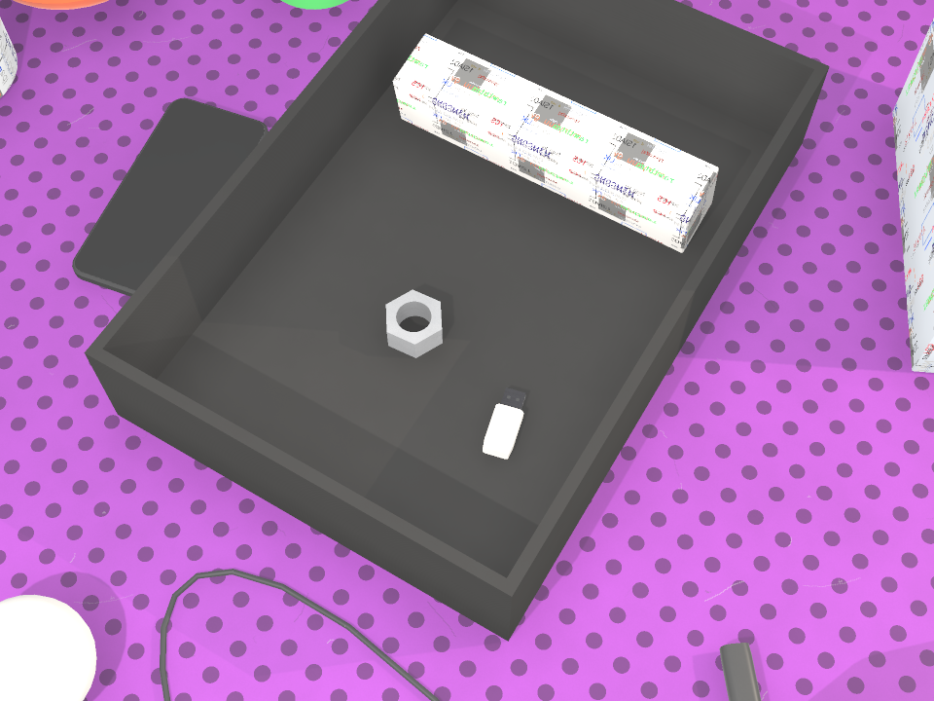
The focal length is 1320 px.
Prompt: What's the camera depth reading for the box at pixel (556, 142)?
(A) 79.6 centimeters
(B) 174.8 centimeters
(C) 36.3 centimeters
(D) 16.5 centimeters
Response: A

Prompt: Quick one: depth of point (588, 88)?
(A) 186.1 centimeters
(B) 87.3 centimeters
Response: B

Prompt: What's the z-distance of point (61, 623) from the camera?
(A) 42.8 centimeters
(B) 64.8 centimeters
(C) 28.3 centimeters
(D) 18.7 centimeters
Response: B

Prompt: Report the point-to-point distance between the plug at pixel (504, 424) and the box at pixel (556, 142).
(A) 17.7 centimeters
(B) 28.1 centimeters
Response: A

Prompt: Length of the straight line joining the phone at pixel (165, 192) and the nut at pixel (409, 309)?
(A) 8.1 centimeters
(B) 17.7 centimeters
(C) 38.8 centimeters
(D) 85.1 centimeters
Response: B

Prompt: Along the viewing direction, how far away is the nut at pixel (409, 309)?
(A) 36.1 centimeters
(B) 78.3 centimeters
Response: B

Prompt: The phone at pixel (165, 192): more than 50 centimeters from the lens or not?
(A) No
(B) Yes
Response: B

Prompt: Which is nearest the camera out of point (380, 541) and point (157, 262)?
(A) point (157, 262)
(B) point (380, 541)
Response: B

